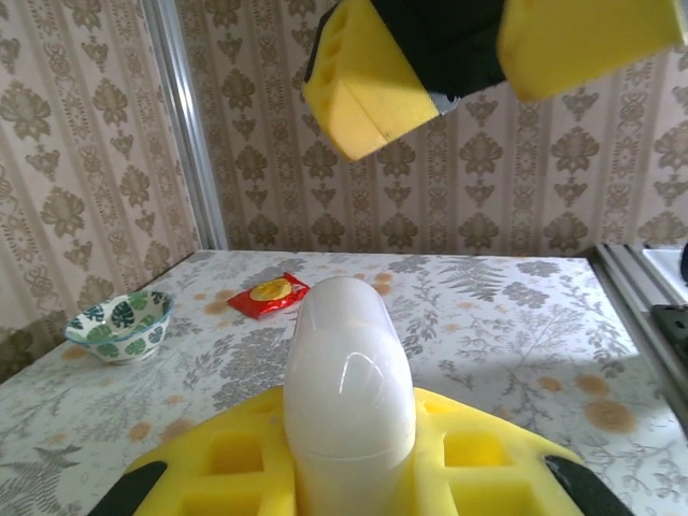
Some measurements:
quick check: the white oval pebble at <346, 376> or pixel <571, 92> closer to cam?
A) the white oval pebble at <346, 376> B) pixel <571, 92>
A)

